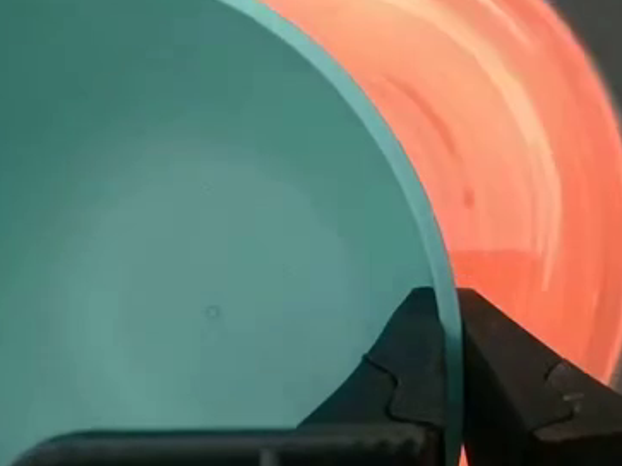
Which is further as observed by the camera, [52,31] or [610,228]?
[610,228]

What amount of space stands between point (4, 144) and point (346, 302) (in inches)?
3.67

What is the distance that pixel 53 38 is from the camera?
5.15 inches

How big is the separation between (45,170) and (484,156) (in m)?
0.142

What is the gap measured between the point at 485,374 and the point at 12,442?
138 millimetres

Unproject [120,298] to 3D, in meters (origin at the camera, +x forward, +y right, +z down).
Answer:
(0.161, -0.051, 0.018)

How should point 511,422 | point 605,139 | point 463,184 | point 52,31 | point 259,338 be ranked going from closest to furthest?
point 511,422 → point 52,31 → point 259,338 → point 605,139 → point 463,184

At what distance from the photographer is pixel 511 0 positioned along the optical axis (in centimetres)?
19.1

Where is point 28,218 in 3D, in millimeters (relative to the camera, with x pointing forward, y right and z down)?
(158, -73, -4)

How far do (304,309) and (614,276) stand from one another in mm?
114

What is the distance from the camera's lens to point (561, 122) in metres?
0.189

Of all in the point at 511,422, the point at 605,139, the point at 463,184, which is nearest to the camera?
the point at 511,422

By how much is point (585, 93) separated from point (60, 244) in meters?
0.175

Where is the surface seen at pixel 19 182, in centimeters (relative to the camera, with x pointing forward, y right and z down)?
(15.4, -7.3, -1.3)

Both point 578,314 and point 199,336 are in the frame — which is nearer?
point 199,336

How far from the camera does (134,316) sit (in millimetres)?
160

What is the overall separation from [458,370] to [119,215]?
106 millimetres

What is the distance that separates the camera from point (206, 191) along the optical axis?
151mm

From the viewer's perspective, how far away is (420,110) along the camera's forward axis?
21.2 cm

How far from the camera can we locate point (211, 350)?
0.507 feet

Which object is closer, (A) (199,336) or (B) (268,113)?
(B) (268,113)

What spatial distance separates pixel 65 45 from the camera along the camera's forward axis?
132 mm

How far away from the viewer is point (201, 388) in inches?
6.13
